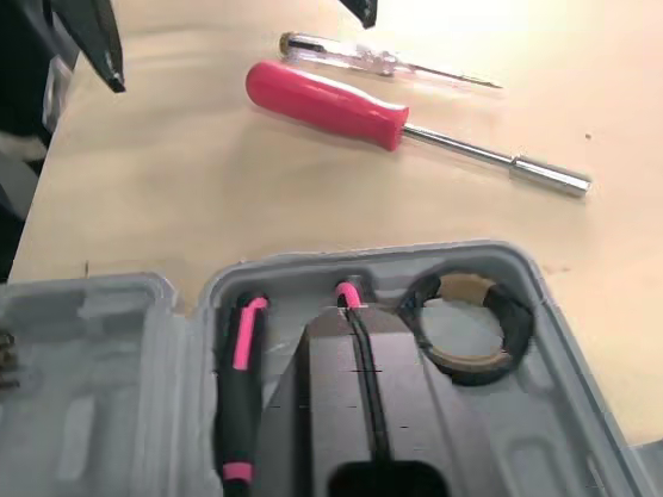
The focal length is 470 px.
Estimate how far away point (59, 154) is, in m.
0.250
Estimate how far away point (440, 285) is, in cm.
16.8
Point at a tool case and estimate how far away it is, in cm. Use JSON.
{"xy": [93, 472], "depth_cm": 14.4}
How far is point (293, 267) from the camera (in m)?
0.168
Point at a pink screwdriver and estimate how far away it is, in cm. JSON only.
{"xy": [335, 106], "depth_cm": 22.9}
